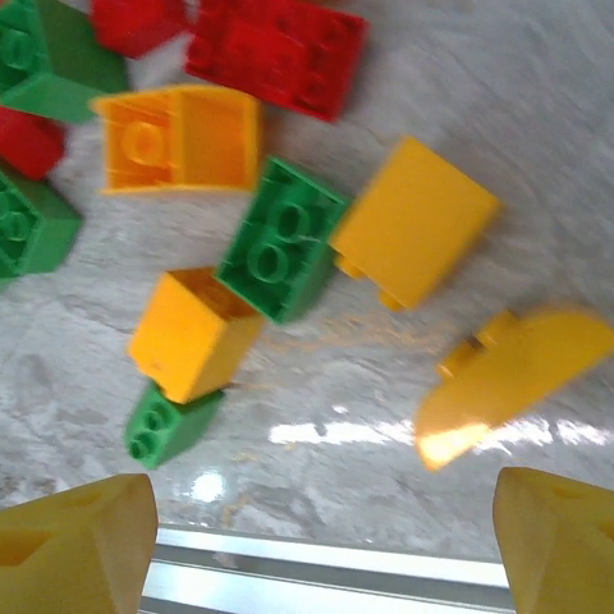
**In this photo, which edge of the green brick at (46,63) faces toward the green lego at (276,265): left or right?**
right

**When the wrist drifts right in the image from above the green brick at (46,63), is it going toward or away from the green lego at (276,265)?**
toward

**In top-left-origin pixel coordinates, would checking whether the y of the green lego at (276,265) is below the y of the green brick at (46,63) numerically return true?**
no

